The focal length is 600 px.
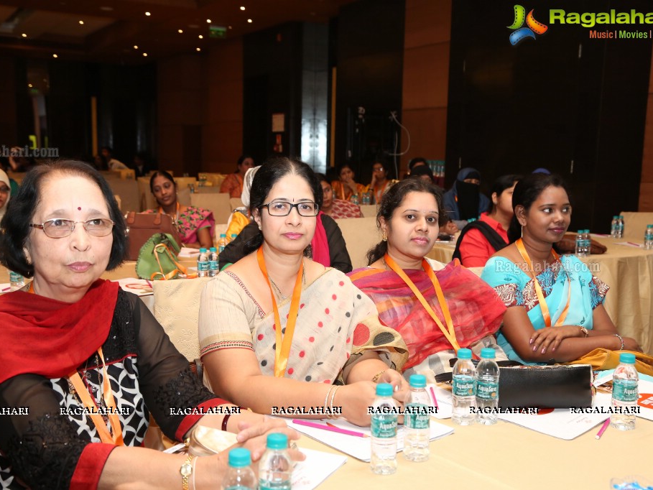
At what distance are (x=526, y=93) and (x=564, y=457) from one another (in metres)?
6.15

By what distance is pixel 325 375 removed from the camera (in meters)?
1.87

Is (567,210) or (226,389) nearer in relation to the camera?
(226,389)

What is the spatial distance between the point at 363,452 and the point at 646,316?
3.62 metres

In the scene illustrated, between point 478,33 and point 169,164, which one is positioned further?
point 169,164

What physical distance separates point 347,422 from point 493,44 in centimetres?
656

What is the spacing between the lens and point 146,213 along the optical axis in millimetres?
4055

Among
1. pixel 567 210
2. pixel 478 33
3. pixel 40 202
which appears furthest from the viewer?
pixel 478 33

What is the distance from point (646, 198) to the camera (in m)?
6.49

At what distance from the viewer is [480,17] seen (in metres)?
7.25

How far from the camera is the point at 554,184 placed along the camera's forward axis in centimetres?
268

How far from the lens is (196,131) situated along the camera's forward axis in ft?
49.5

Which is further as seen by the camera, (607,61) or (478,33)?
(478,33)

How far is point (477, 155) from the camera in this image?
753 cm

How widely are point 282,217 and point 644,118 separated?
19.0ft

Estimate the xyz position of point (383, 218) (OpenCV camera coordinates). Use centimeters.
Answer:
(23, -11, 243)

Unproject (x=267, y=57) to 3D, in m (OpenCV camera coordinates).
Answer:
(-1.16, -3.69, 11.84)

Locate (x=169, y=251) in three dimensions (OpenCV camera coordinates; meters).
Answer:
(-0.88, 0.03, 3.36)

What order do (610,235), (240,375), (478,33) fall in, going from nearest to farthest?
(240,375) < (610,235) < (478,33)

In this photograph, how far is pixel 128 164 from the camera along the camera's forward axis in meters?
17.3

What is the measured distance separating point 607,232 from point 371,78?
14.8 feet

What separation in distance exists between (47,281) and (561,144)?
20.0ft

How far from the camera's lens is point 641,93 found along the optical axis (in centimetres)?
629
